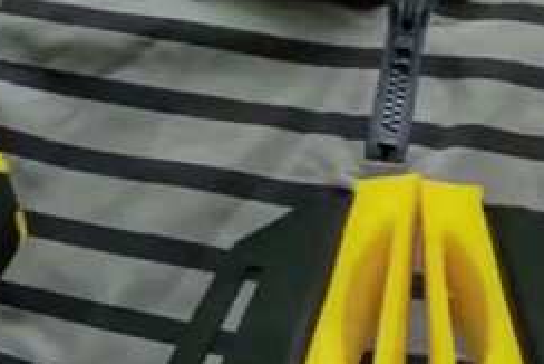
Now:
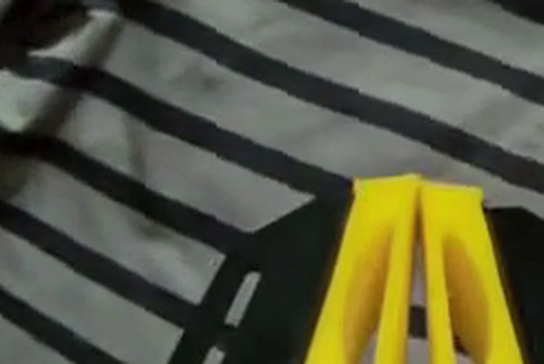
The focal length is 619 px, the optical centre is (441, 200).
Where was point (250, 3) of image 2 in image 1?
[53, 104]
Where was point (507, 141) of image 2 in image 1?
[282, 172]
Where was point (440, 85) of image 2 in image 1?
[218, 137]
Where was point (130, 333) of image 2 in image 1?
out of view
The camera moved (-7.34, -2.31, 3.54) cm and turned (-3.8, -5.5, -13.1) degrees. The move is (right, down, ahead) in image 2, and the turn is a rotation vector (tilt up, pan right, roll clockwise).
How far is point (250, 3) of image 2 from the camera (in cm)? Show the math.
In image 1: (53, 104)
Lens distortion: too large to triangulate
Depth by eye ≈ 27.9 cm
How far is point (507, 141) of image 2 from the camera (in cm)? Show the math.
In image 1: (282, 172)
Lens distortion: small
Without the rotation = (282, 172) rotated by (3.8, 5.5, 13.1) degrees = (358, 104)
Parallax in x = 358 − 507 = -149 px
Pixels from centre = 358 − 441 = -83 px
Depth = (focal length × move right − pixels from centre × move ahead) / parallax = (619 × (-7.34) − (-83) × 3.54) / (-149) = (-4543.46 − (-293.82)) / (-149) = -4249.64 / (-149) = 28.5 cm
